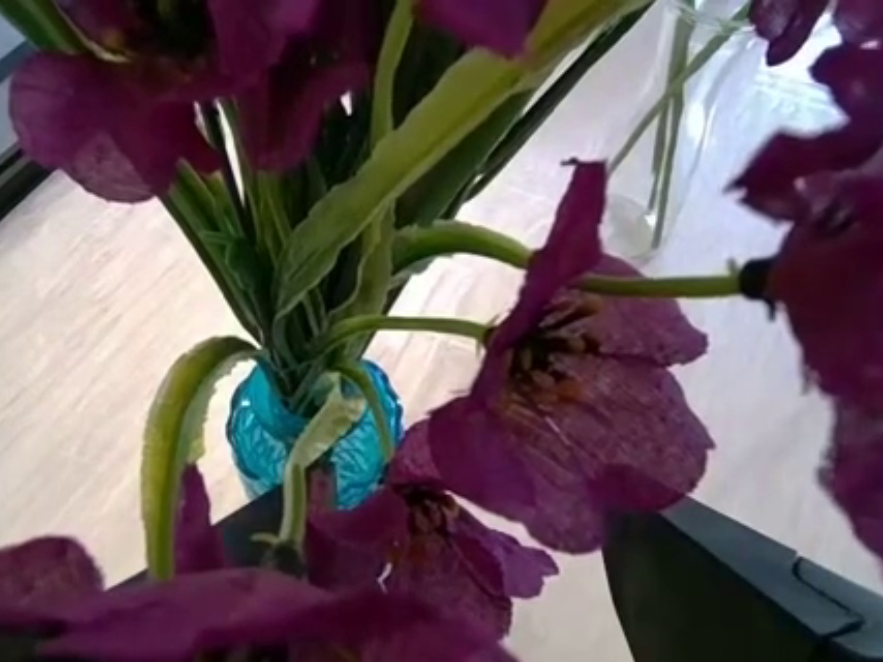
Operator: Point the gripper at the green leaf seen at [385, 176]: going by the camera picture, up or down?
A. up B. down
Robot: A
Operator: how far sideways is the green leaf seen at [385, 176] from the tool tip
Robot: left 1.1 centimeters
